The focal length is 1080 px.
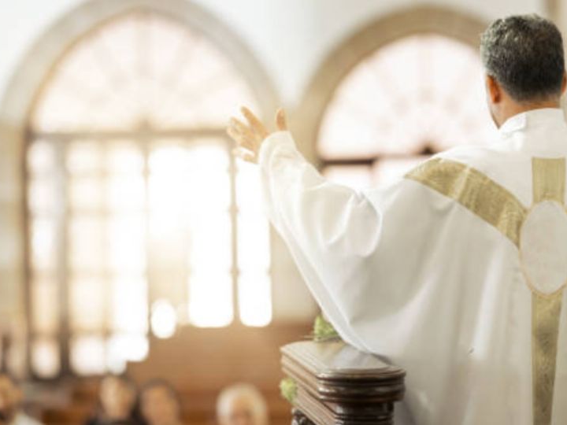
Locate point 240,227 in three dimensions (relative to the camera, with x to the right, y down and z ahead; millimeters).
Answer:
(-458, 156, 11565)

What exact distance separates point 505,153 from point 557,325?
1.21ft

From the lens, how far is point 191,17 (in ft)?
37.8

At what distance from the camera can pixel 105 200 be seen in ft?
38.6

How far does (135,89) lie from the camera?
11.7 metres

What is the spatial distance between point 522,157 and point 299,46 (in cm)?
933

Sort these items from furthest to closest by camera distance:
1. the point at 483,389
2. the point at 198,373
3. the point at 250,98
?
1. the point at 250,98
2. the point at 198,373
3. the point at 483,389

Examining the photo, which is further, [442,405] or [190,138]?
[190,138]

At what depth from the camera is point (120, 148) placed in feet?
38.5

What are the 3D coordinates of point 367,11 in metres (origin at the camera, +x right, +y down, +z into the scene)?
(0.88, -2.12, 11.38)

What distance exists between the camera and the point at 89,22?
11.6 meters

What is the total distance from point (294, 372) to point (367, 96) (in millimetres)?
9391

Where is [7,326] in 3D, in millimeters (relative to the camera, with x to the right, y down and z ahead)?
(-2817, 1161, 11094)

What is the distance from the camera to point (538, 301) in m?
2.19

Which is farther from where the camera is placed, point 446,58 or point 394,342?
point 446,58

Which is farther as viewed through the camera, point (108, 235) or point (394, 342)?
point (108, 235)

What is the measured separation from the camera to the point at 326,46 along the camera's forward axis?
449 inches

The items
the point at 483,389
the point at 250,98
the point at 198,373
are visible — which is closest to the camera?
the point at 483,389

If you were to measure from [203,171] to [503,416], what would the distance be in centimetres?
962

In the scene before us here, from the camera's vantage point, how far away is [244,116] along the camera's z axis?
2.41m

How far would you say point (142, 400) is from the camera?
25.3 feet

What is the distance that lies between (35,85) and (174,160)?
5.54 feet

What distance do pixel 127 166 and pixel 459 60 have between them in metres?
3.74
